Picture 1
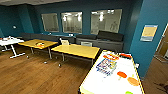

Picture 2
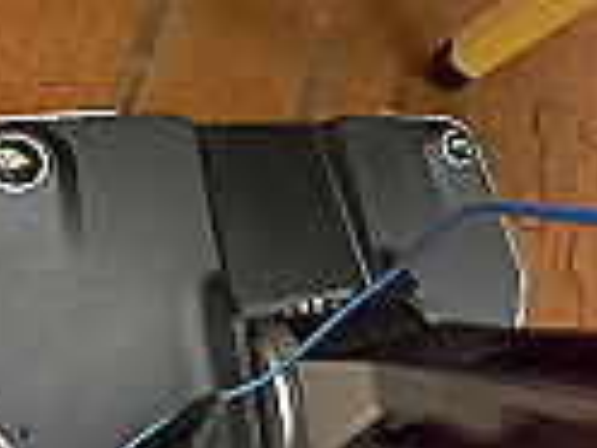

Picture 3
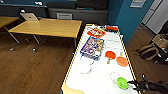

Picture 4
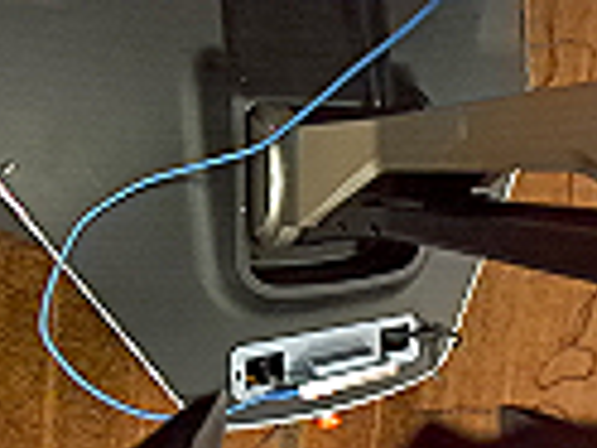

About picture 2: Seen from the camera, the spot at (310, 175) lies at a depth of 547 millimetres.
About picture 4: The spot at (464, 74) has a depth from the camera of 531 millimetres.
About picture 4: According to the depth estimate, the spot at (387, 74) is 487 millimetres from the camera.
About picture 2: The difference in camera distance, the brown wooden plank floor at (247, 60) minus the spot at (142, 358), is 463 millimetres.
